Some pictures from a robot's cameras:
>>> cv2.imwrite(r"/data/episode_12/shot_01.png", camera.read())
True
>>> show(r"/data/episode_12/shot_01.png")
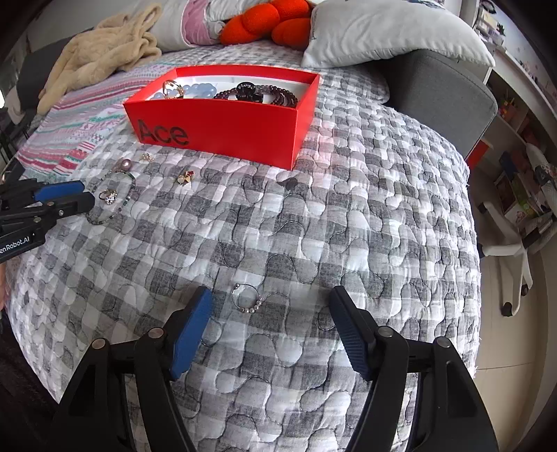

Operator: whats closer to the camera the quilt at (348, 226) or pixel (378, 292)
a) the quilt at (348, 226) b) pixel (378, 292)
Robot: b
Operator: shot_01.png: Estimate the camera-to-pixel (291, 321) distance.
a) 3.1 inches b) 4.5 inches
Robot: b
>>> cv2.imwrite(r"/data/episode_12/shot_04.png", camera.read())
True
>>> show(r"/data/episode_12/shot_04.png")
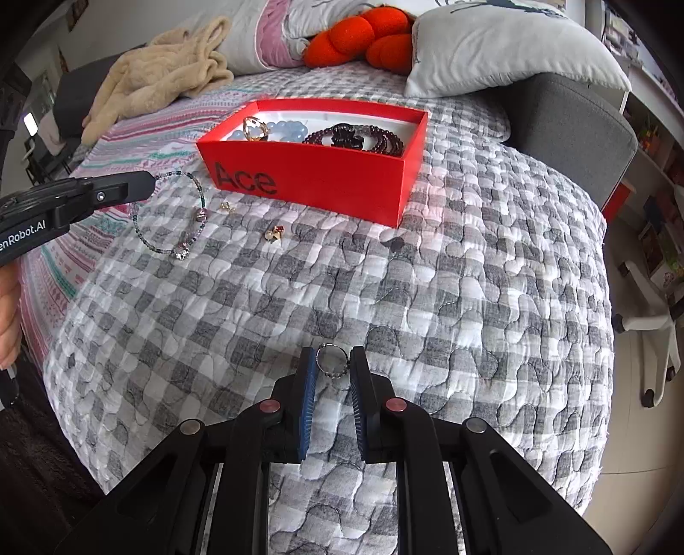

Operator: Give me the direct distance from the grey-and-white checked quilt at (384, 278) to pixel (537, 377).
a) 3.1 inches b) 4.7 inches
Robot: b
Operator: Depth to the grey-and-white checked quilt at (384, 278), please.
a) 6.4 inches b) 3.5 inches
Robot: a
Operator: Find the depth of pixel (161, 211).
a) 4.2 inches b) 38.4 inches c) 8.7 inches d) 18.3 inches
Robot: c
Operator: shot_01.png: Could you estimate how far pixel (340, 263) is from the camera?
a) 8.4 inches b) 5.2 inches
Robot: b
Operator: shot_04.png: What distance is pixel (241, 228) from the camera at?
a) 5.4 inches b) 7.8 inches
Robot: b
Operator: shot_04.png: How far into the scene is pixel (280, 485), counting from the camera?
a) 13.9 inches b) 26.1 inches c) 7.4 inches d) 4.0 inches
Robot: d
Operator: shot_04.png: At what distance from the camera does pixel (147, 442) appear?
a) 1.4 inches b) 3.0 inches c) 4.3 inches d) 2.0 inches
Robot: c
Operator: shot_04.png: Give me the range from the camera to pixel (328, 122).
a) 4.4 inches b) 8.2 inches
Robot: b
